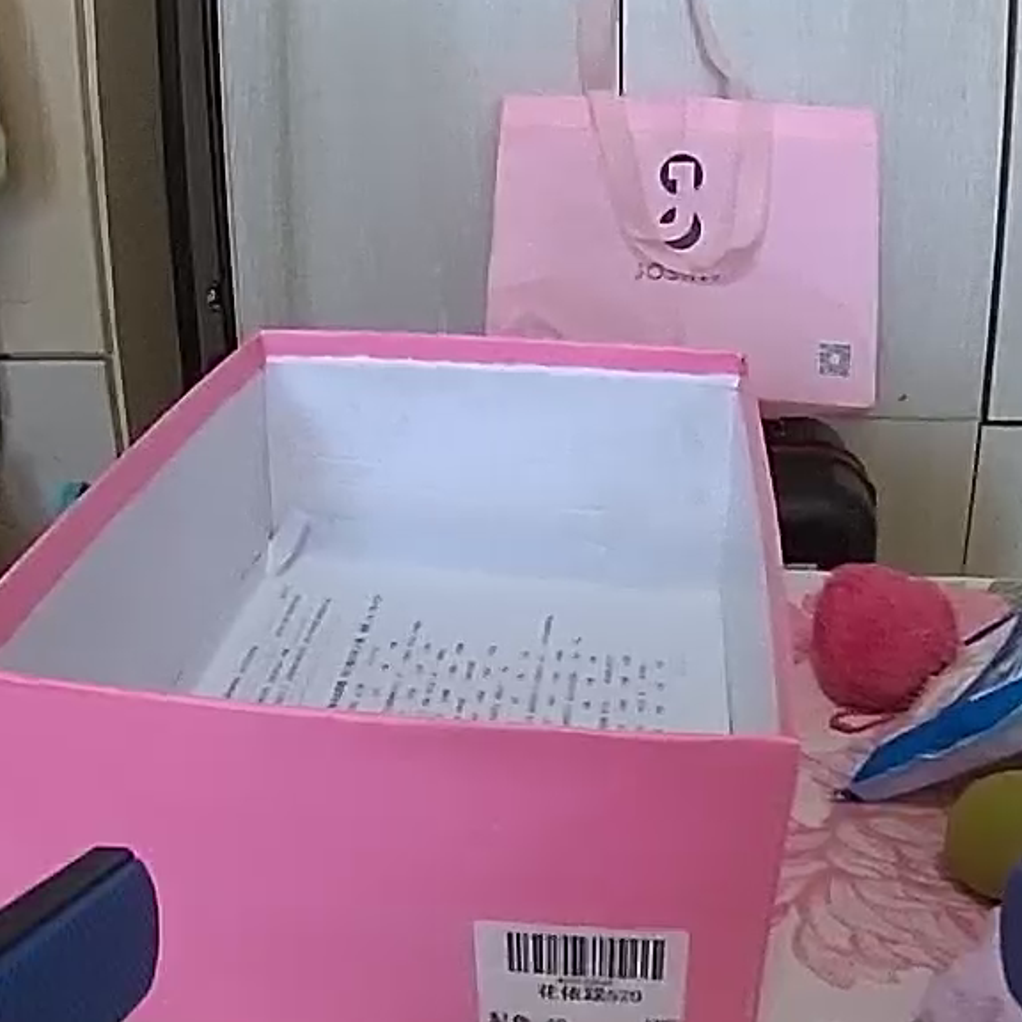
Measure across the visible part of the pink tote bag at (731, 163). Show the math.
Actual size ≈ 30.9 cm
Opposite edges: (497, 147), (877, 173)
Apparent size = √((877 - 497)² + (173 - 147)²) = 381 px
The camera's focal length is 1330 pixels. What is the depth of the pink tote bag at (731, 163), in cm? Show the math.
Distance = focal length × actual size / apparent size = 1330 × 30.9 / 381 = 107.9 cm
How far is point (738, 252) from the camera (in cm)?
102.8
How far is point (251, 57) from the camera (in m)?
1.074
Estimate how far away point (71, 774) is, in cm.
29.0
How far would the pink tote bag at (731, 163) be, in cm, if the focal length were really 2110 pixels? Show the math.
Distance = focal length × actual size / apparent size = 2110 × 30.9 / 381 = 171.1 cm
